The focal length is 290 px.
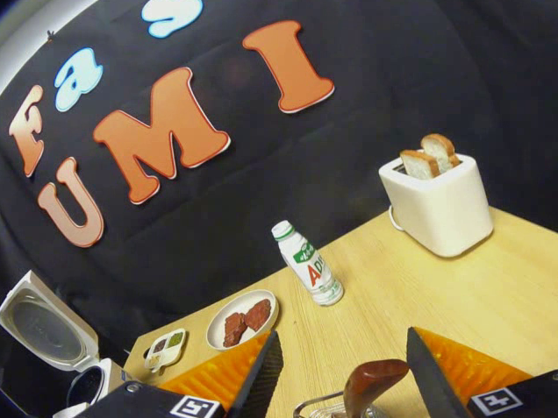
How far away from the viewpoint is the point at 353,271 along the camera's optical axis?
57.4 centimetres

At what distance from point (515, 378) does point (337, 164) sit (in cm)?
75.2

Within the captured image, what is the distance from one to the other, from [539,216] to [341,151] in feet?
2.33

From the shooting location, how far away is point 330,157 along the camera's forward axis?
769 mm

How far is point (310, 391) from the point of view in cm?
32.6

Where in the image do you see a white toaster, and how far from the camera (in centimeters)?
[438,201], 37.0 centimeters

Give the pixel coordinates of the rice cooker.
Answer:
(63,355)

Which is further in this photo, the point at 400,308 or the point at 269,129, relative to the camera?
the point at 269,129

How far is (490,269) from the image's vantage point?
1.099 ft

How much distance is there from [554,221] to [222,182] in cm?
104.5

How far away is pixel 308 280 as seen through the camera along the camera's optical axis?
19.16 inches

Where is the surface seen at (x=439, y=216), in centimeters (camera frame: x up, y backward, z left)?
(-1.4, -38.0, -24.1)

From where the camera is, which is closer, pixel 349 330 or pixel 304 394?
pixel 304 394

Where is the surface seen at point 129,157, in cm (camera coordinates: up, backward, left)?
(17.1, -75.3, 45.8)

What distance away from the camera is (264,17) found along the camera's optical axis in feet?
2.11

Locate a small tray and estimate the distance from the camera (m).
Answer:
(165, 350), 0.640 m

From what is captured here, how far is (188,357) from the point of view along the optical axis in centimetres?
57.9

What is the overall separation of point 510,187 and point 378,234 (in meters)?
0.55

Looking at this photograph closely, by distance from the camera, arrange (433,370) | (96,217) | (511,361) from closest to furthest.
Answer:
(433,370)
(511,361)
(96,217)

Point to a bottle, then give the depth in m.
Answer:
(310,262), 0.477 m

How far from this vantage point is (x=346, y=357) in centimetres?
35.7
